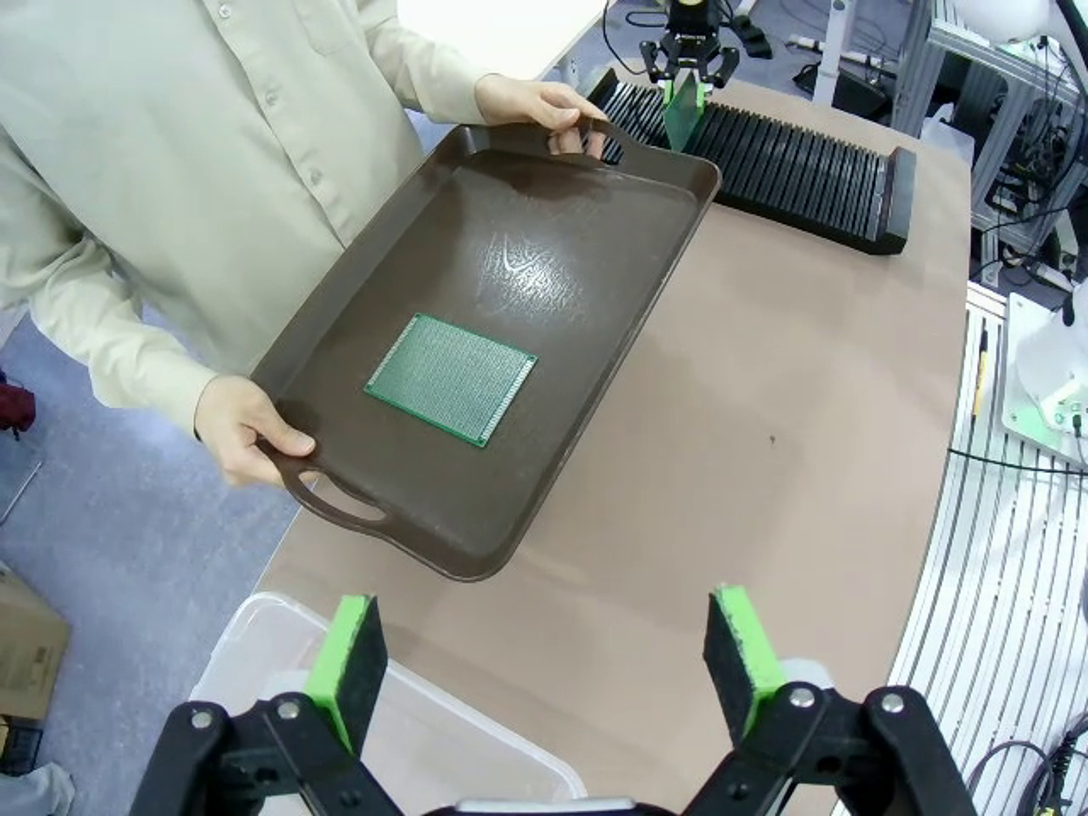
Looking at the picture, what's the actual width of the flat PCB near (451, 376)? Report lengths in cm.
about 8.3 centimetres
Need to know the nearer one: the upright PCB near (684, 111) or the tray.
the tray
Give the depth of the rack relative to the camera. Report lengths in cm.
about 69.5 centimetres
